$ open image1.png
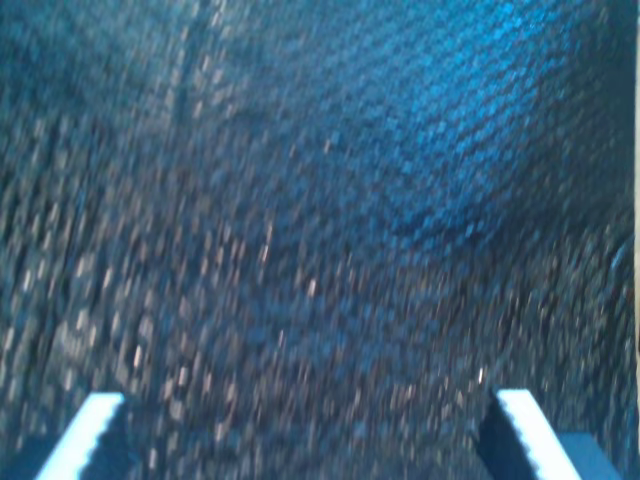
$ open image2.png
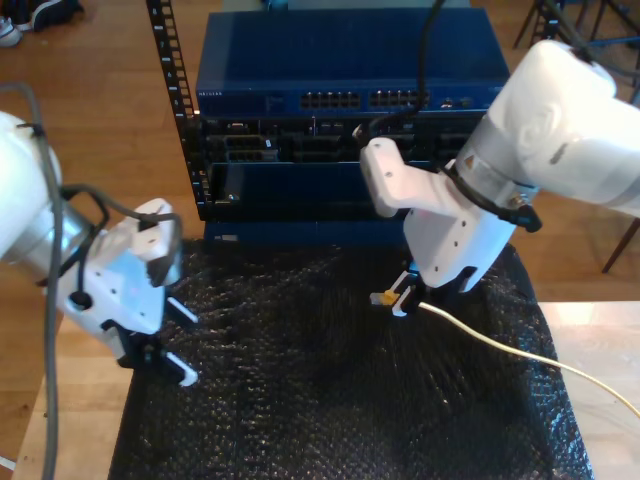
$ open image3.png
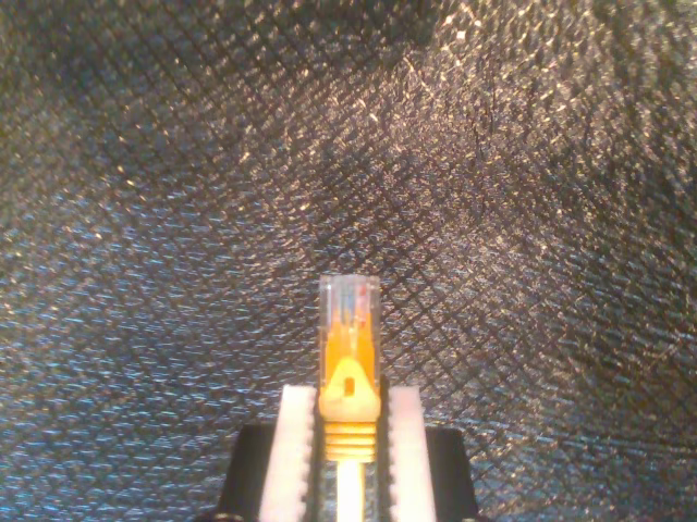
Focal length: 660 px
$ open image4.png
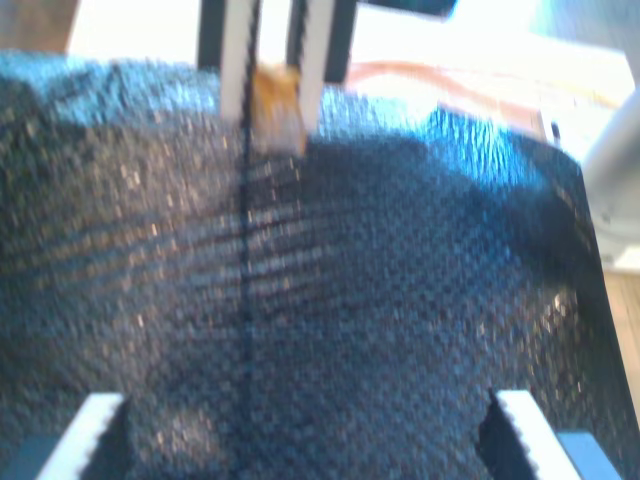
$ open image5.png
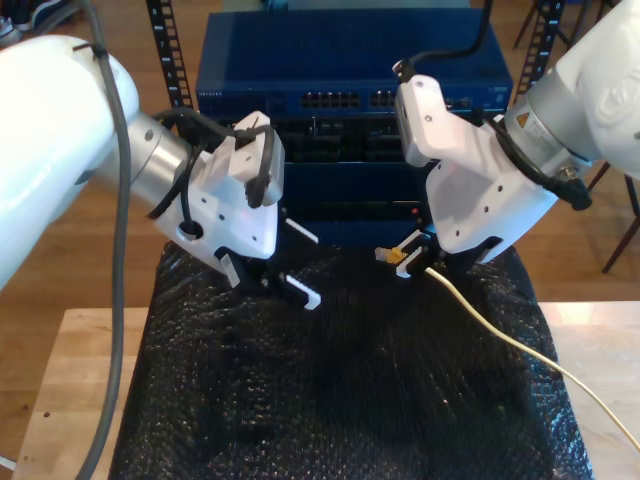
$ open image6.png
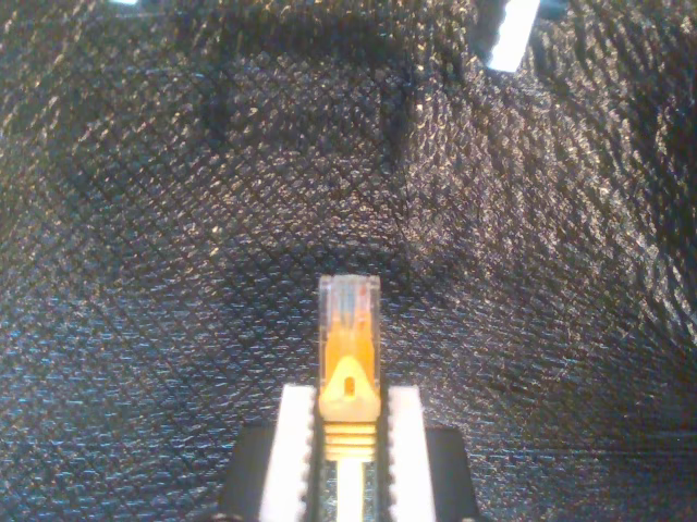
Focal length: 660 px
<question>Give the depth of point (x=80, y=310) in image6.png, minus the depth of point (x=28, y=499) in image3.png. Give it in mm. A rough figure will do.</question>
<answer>69 millimeters</answer>
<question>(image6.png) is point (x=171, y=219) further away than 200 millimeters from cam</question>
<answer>yep</answer>
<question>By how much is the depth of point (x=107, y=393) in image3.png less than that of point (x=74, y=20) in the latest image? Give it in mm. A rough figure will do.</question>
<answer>90 millimeters</answer>
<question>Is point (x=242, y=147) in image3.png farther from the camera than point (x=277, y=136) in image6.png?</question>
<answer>nope</answer>
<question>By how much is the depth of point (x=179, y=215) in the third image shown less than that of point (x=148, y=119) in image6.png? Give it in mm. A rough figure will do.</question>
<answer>80 millimeters</answer>
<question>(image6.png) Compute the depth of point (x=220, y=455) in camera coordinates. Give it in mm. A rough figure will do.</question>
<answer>360 millimeters</answer>
